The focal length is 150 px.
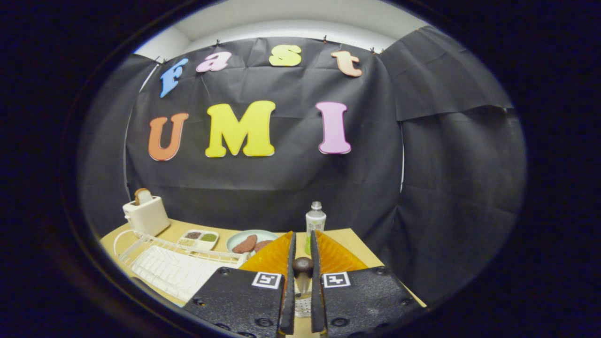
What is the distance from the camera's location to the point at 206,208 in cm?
62.4

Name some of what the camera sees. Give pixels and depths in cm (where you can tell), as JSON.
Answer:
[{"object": "wooden table", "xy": [349, 237], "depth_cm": 54.1}, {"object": "divided tray", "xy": [199, 238], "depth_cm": 42.7}, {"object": "bottle", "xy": [315, 222], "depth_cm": 39.8}, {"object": "white dish rack", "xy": [176, 264]}, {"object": "spoon", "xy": [303, 268]}, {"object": "pale plate", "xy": [244, 234], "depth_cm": 52.2}]

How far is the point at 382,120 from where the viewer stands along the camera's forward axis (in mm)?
716

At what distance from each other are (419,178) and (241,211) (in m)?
0.891

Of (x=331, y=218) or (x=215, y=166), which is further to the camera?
(x=331, y=218)

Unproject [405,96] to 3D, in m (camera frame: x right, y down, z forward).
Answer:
(0.580, -0.503, 0.611)

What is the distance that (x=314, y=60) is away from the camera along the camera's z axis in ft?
2.182

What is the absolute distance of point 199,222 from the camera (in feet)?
2.026

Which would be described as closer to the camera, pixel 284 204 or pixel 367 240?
pixel 284 204

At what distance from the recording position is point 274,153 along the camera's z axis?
26.38 inches

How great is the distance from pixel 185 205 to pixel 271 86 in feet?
2.798

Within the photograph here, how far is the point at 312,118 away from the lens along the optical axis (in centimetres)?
68.5

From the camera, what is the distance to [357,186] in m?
0.730

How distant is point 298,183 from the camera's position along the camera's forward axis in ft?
2.261

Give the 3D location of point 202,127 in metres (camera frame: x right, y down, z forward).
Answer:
(-0.514, -0.261, 0.594)

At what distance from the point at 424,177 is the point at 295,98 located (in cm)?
77.8

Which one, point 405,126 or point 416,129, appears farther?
point 405,126

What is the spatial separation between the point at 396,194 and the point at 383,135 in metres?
0.378
